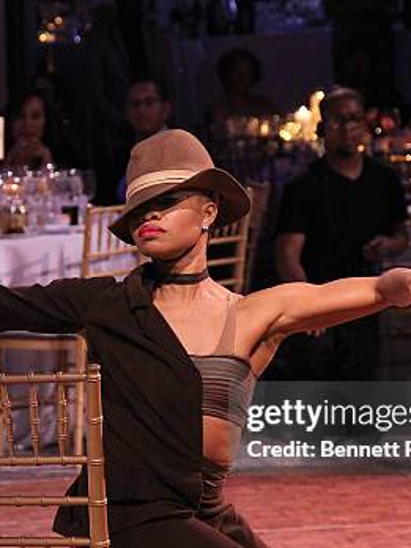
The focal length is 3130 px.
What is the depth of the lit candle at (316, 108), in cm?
1722.3
